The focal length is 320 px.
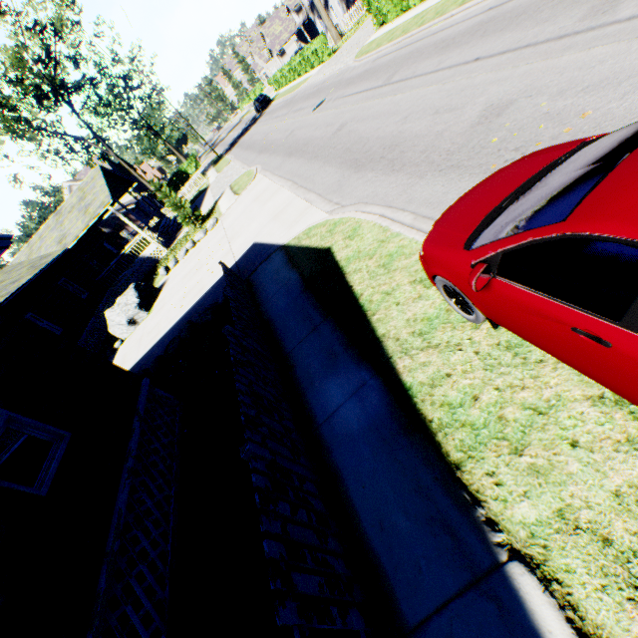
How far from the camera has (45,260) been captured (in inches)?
755

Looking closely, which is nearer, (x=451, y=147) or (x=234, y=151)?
(x=451, y=147)

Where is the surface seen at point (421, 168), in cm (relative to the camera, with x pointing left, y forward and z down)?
(-222, 692, -325)

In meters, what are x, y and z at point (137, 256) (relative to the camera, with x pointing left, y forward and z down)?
(14.29, 25.06, -4.90)

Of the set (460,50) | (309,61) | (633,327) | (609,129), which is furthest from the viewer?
(309,61)

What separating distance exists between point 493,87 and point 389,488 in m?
8.34

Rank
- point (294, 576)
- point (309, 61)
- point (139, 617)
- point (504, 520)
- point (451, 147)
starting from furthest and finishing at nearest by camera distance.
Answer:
1. point (309, 61)
2. point (451, 147)
3. point (139, 617)
4. point (504, 520)
5. point (294, 576)

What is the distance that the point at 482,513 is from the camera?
2666 mm

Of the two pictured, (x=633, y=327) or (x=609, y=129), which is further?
(x=609, y=129)

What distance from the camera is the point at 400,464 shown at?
3350mm

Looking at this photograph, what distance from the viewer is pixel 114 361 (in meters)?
14.2

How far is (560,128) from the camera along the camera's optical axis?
16.1 feet

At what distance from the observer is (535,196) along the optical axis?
2.66 metres

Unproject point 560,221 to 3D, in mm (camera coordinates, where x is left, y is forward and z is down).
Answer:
(-1569, 2070, -631)

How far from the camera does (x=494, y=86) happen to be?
696 centimetres

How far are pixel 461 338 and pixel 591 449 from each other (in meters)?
1.56

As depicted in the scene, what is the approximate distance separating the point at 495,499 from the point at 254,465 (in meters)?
2.11

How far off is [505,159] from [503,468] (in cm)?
495

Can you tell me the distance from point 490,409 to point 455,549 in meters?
1.25

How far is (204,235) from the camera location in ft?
57.8

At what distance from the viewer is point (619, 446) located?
2.38 metres

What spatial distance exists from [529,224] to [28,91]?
3762 cm
